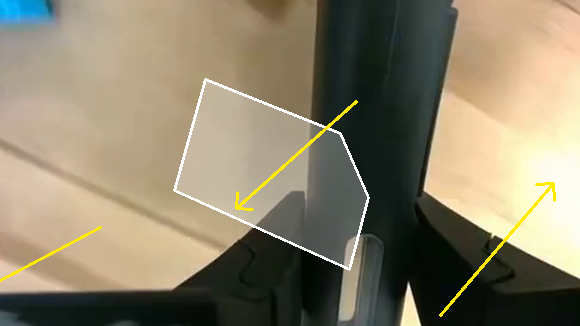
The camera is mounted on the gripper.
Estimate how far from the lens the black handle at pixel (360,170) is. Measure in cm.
~7.7 cm
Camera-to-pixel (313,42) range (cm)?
~11.2 cm
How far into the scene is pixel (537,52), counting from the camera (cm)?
~10.8 cm
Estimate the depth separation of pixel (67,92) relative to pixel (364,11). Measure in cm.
~5.7 cm
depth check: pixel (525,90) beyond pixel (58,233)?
nope
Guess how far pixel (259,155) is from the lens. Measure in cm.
~12.8 cm
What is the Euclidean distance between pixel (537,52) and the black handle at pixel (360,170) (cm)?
~7.6 cm
